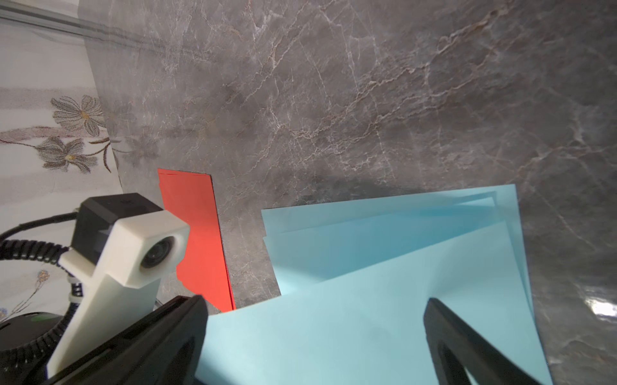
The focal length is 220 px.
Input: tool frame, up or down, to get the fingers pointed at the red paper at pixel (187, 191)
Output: Down
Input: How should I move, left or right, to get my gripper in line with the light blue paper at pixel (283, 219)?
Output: Left
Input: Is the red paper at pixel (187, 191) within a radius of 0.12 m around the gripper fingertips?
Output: No
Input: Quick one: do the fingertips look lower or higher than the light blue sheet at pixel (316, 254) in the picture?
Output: Lower
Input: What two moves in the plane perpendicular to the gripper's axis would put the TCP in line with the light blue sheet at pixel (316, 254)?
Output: Right 0.002 m; down 0.041 m
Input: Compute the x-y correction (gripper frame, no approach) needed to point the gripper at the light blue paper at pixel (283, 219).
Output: Left 0.027 m; down 0.026 m
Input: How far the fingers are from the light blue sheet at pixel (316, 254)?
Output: 0.087 m
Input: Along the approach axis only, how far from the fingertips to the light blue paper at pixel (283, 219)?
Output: 0.103 m
